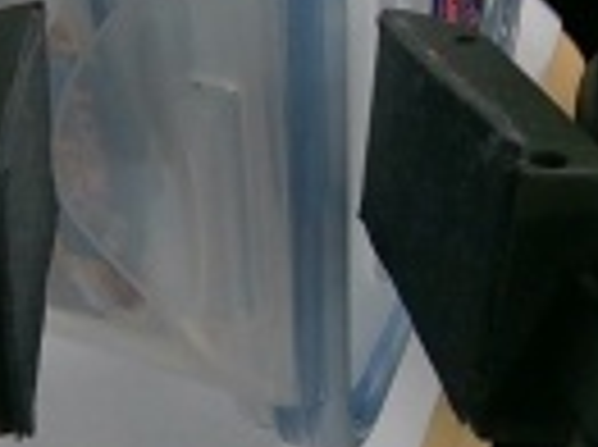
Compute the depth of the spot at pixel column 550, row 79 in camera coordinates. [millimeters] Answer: 469 mm
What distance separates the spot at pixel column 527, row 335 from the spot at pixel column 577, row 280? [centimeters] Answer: 0.7 cm
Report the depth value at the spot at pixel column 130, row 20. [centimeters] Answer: 11.9 cm
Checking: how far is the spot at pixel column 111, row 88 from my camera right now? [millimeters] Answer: 128 mm
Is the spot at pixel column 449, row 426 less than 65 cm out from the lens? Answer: yep
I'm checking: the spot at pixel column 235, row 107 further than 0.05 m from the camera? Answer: yep
